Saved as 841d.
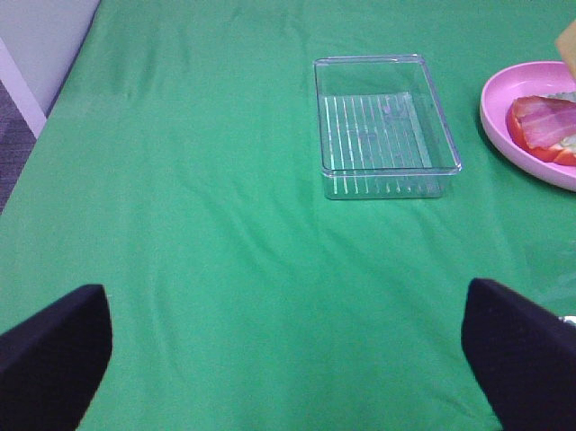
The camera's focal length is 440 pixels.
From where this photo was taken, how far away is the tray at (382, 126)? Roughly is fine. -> 21 inches.
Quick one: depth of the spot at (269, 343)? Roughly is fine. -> 14 inches.
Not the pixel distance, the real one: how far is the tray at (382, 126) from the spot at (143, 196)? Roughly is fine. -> 11 inches.
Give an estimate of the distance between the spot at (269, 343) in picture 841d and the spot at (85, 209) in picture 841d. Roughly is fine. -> 9 inches.
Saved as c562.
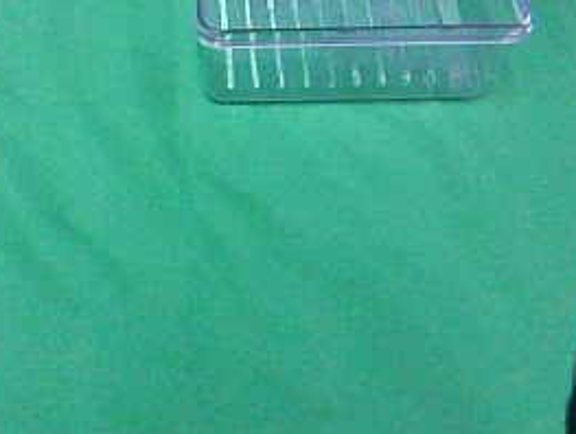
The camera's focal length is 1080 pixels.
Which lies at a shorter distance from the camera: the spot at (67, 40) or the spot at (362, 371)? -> The spot at (362, 371).
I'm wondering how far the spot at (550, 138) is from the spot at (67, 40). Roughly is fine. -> 8 inches.
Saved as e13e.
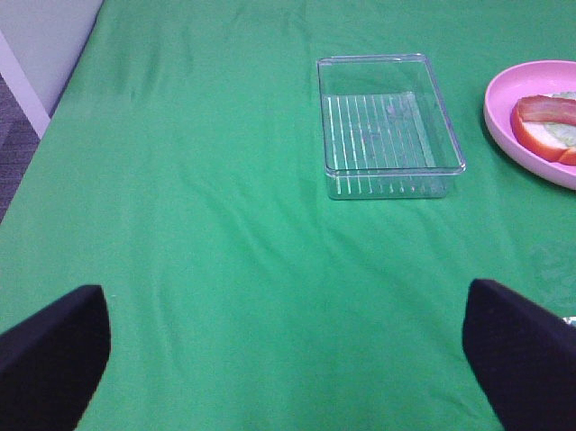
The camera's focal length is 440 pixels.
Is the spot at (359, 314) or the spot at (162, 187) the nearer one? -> The spot at (359, 314).
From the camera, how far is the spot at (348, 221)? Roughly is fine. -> 17 inches.
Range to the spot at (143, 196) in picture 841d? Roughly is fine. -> 18 inches.
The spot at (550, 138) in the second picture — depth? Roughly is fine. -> 19 inches.
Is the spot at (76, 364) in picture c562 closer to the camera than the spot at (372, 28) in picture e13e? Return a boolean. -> True
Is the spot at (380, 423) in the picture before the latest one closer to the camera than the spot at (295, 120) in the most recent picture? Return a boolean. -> True
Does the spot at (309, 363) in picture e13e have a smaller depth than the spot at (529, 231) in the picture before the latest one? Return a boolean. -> True
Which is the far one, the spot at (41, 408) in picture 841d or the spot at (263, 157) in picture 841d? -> The spot at (263, 157) in picture 841d.
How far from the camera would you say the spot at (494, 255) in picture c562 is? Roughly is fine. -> 17 inches.
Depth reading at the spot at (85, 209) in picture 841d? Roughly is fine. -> 18 inches.
